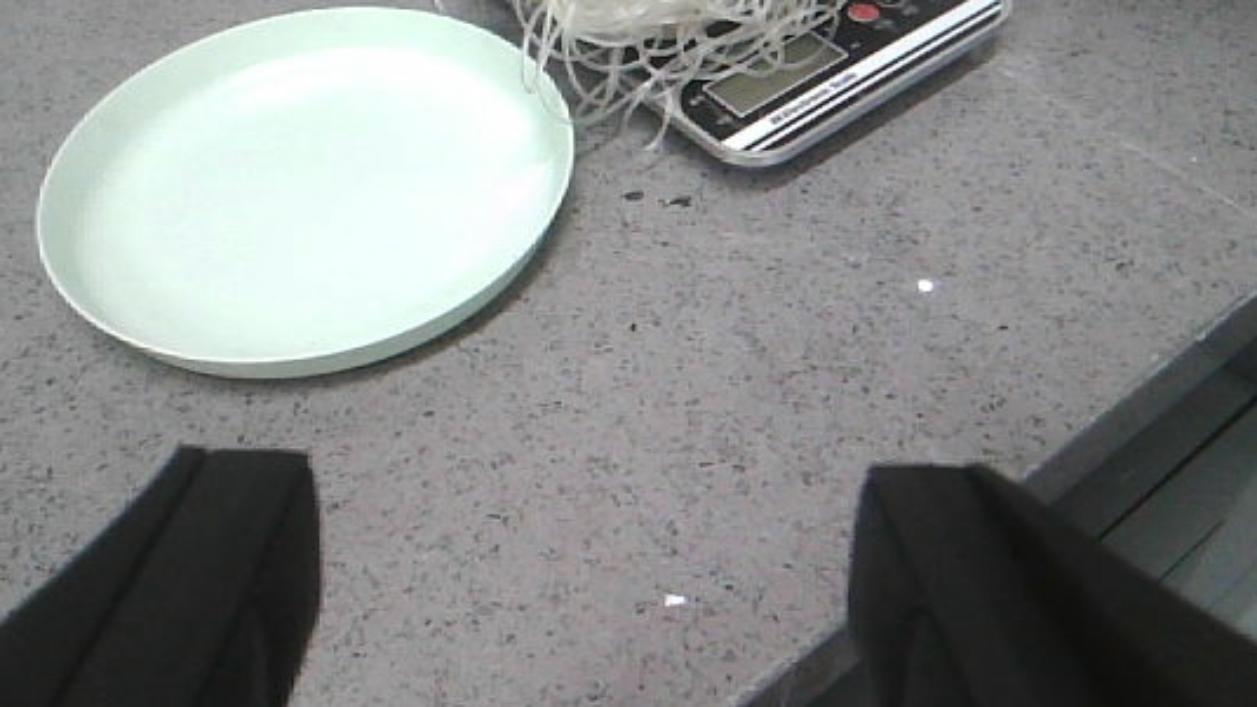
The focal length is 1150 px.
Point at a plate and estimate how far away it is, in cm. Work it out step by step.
Pixel: (316, 189)
Edges: (41, 246), (571, 140)
Span in pixels = √((571 − 41)² + (246 − 140)²) = 540 px
Real span ≈ 17.9 cm
Distance = focal length × real span / span in pixels = 1150 × 17.9 / 540 = 38.1 cm
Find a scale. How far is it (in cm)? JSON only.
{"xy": [926, 12], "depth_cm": 44.6}
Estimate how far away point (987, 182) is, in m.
0.407
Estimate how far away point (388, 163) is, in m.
0.425
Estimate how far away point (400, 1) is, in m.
0.509
